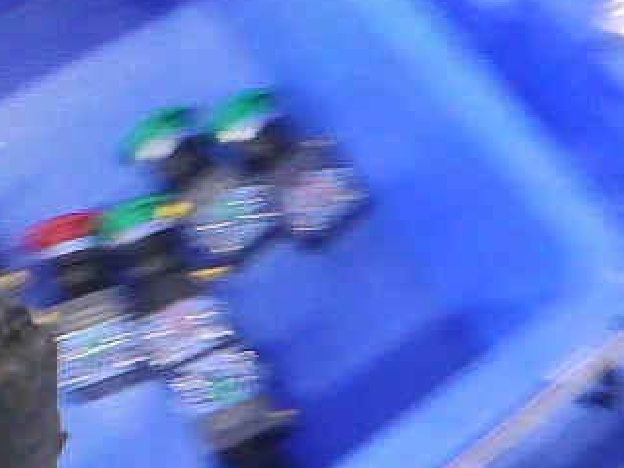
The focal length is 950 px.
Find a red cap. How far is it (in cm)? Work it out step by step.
Location: (61, 229)
Opposite edges: (23, 242), (95, 219)
Apparent span = √((95 − 23)² + (242 − 219)²) = 76 px
True span ≈ 3.3 cm
Distance from the camera = focal length × true span ÷ apparent span = 950 × 3.3 ÷ 76 = 41.2 cm
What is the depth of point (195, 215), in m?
0.427
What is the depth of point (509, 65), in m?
0.374
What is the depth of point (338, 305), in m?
0.440
